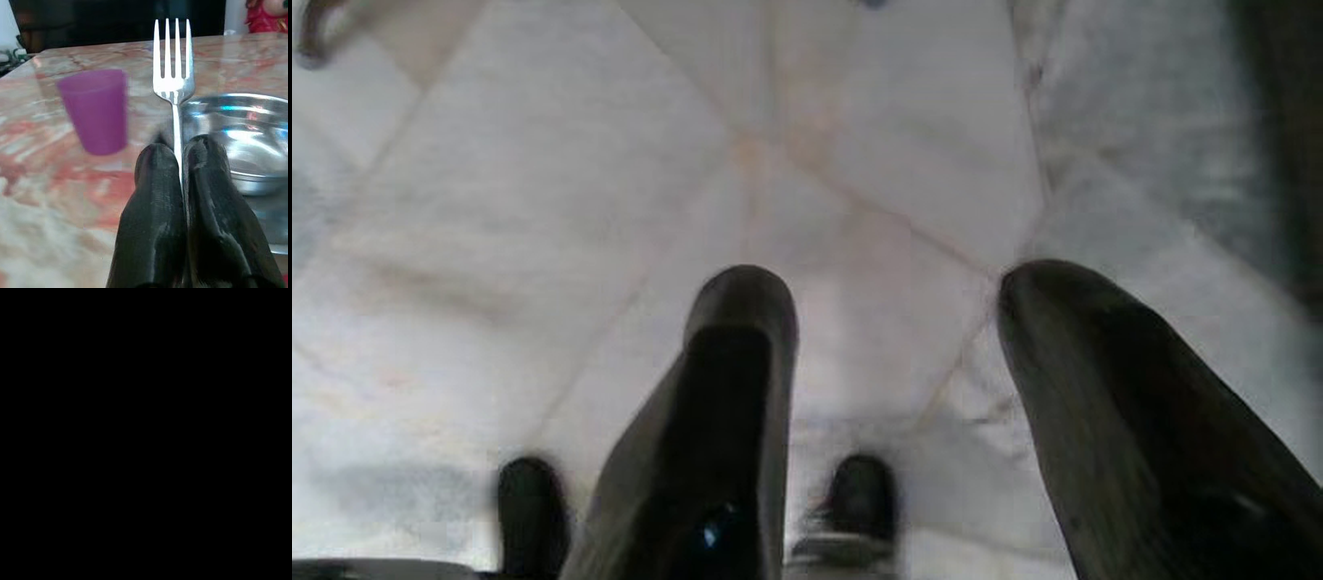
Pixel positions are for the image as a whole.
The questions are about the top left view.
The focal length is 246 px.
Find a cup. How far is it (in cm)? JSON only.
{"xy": [95, 109], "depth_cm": 22.9}
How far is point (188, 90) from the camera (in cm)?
13.7
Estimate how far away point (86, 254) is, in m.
0.177
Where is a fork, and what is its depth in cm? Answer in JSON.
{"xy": [174, 88], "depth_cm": 13.7}
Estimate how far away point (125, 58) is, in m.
0.681
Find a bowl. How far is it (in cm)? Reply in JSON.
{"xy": [262, 145], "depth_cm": 24.1}
